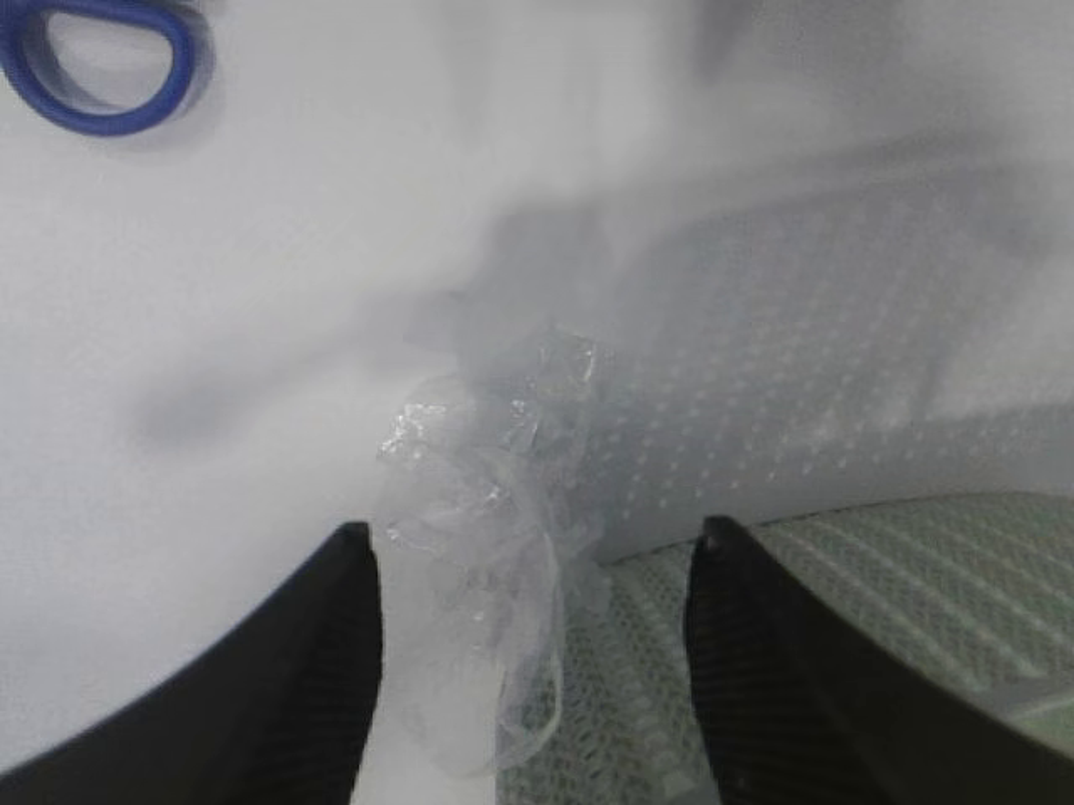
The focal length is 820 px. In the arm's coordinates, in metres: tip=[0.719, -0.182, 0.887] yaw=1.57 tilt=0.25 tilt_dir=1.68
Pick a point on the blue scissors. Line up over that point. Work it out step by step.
Blue scissors: at (24, 46)
Spot straight below the gripper: (439, 342)
Error right in the picture ≈ -0.076 m
Error up in the picture ≈ 0.065 m
Picture right, in the arm's axes = (cos(yaw), sin(yaw)) = (cos(1.57), sin(1.57)) = (0.001, 1.000)
Picture up, in the arm's axes = (-sin(yaw), cos(yaw)) = (-1.000, 0.001)
Move = error right × picture right + error up × picture up = -0.076 × (0.001, 1.000) + 0.065 × (-1.000, 0.001) = (-0.065, -0.076) m
Target = tip + move = (0.719, -0.182) + (-0.065, -0.076) = (0.654, -0.258) m
Distance to move = √((-0.065)² + (-0.076)²) = 0.100 m
Lined up before moving (within 0.02 m)? 0.100 ≥ 0.02, so no
